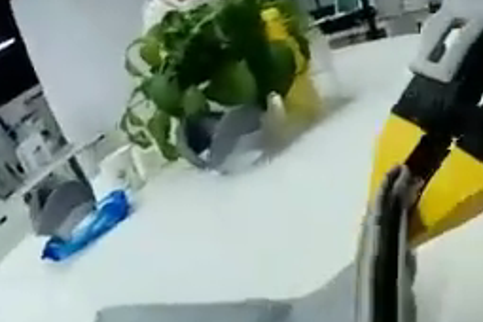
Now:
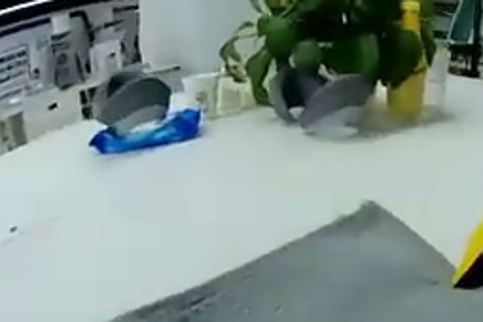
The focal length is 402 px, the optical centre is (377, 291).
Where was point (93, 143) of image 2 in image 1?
[45, 255]
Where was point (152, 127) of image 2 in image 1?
[89, 221]
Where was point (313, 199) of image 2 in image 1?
[234, 244]
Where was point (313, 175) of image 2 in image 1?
[231, 217]
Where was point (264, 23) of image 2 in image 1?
[147, 86]
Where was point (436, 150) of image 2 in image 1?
[339, 142]
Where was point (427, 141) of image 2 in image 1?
[331, 133]
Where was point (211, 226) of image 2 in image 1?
[157, 304]
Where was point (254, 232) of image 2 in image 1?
[191, 296]
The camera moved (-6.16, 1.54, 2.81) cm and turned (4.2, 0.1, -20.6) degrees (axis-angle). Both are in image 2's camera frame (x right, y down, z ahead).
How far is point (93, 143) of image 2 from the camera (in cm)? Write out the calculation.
Match in image 1: (45, 255)
Lens distortion: too large to triangulate
Estimated depth ≈ 45.9 cm
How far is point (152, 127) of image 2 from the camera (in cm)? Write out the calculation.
Match in image 1: (89, 221)
Lens distortion: too large to triangulate
Estimated depth ≈ 47.6 cm
